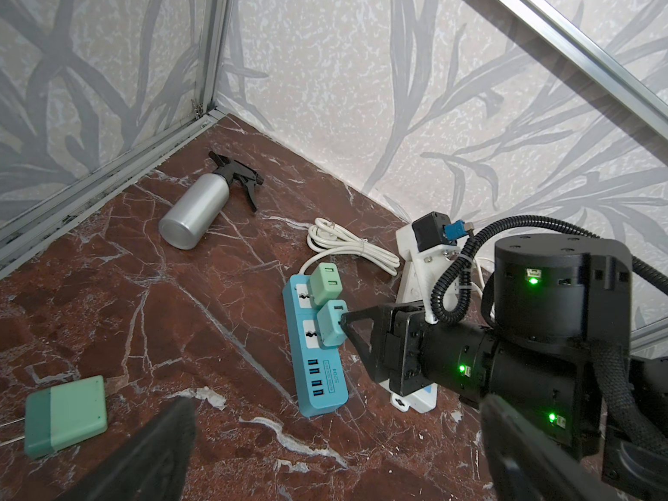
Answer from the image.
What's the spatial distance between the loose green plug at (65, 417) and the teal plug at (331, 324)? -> 0.233 m
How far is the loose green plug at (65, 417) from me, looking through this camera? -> 0.228 m
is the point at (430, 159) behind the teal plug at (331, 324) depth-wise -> yes
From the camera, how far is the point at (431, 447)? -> 0.375 m
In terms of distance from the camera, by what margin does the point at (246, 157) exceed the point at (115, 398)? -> 0.281 m
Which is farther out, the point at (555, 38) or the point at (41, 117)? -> the point at (555, 38)
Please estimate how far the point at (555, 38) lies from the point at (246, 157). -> 0.531 m
